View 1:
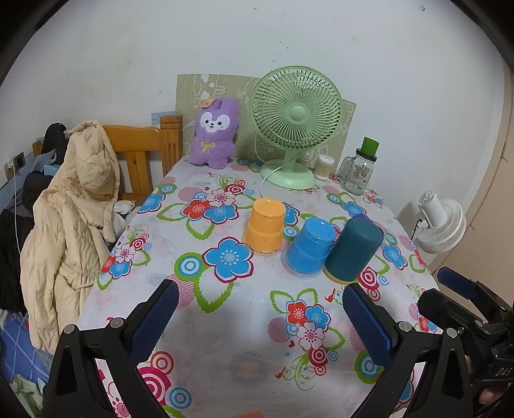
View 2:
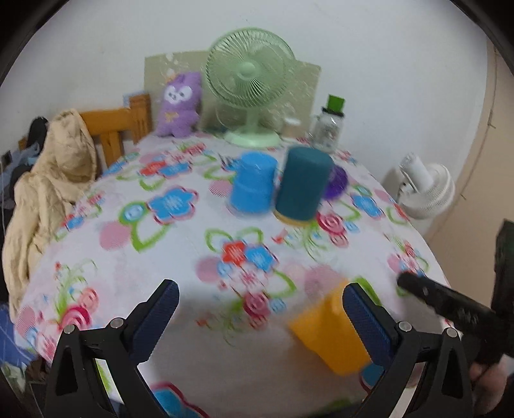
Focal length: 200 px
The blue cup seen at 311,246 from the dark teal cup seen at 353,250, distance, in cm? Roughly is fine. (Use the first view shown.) roughly 7 centimeters
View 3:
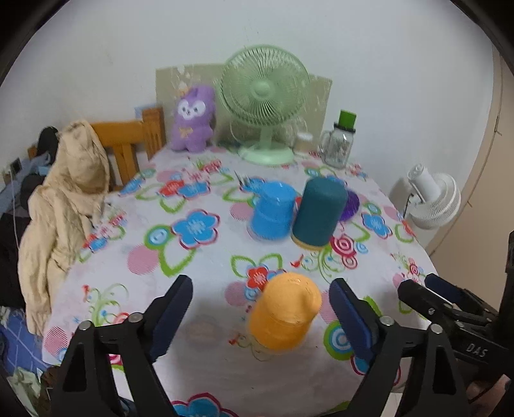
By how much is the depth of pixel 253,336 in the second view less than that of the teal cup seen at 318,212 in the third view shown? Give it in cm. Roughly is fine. 10 centimeters
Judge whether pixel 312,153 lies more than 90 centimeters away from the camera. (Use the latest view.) nope
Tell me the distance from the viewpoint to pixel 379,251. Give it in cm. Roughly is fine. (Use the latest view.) roughly 33 centimeters
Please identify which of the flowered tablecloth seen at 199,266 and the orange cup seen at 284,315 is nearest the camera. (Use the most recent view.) the orange cup
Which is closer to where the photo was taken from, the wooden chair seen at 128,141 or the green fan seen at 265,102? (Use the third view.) the green fan
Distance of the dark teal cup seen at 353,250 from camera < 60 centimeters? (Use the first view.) yep
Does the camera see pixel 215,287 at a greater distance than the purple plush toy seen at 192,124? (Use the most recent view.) nope
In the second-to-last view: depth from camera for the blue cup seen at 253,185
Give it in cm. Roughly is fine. roughly 27 centimeters
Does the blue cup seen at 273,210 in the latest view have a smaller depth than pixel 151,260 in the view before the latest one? nope
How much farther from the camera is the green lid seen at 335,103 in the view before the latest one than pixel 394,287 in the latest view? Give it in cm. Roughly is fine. 21 centimeters
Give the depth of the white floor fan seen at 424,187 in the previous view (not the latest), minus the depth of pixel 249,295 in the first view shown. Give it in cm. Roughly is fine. 31 centimeters
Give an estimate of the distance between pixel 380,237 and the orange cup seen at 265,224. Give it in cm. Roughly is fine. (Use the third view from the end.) roughly 18 centimeters
